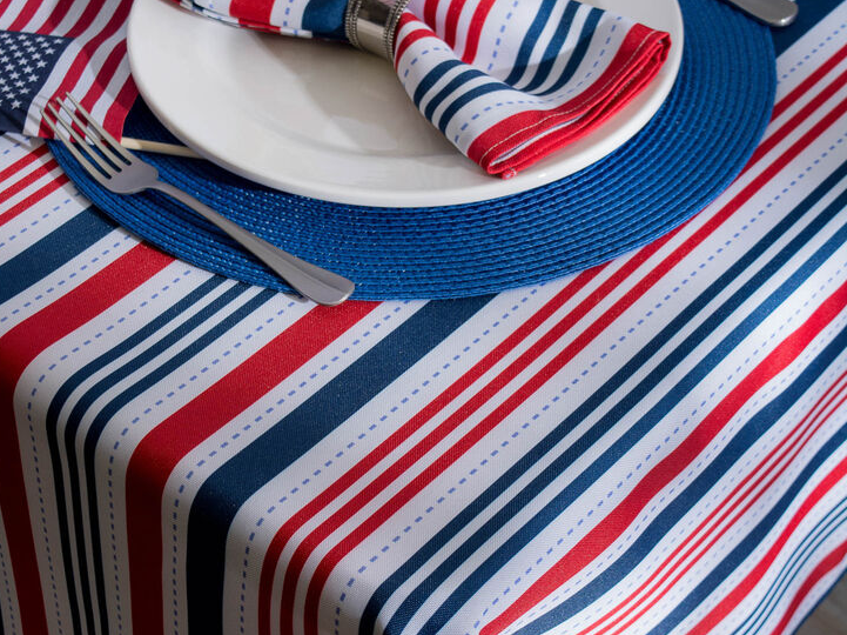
distance from camera to the metal fork? 100.4 cm
Along the viewing direction, how far away is the white dinner plate? 103.7 cm
The metal fork near (148, 179) and the blue woven placemat near (508, 222): distance? 17.7 cm
I need the actual distance from the white dinner plate near (361, 94) to the striped cloth napkin near (438, 38), not the on-screen one. 4.9 cm
how far away is the spot at pixel (815, 108) from the camera in this shot 105.1 cm
What depth would a depth sensor at the camera report for the blue woven placemat near (508, 222)? 99.0 cm
depth check: the spot at pixel (464, 610) beyond the spot at pixel (284, 0)? no
What distance separates the striped cloth napkin near (438, 38) from the camera? 102.2 cm
